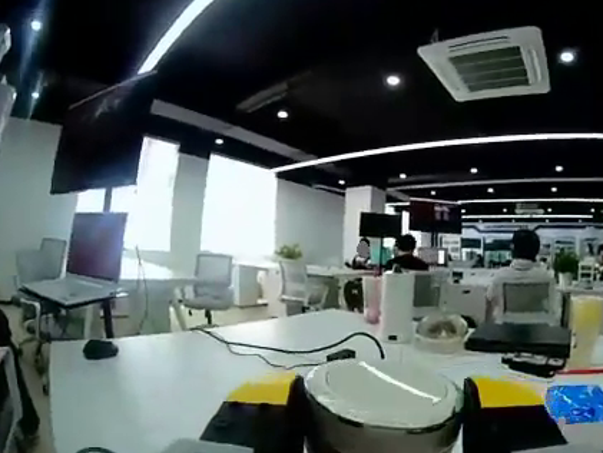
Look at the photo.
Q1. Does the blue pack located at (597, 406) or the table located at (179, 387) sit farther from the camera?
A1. the table

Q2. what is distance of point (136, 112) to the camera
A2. 0.78 m

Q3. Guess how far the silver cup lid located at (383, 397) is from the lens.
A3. 0.08 m

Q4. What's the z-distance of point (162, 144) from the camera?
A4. 4.45 m

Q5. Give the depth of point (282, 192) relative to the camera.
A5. 5.94 m

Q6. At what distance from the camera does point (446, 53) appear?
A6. 1.93 m

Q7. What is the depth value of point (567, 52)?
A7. 1.59 m

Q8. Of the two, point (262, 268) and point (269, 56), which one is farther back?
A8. point (262, 268)

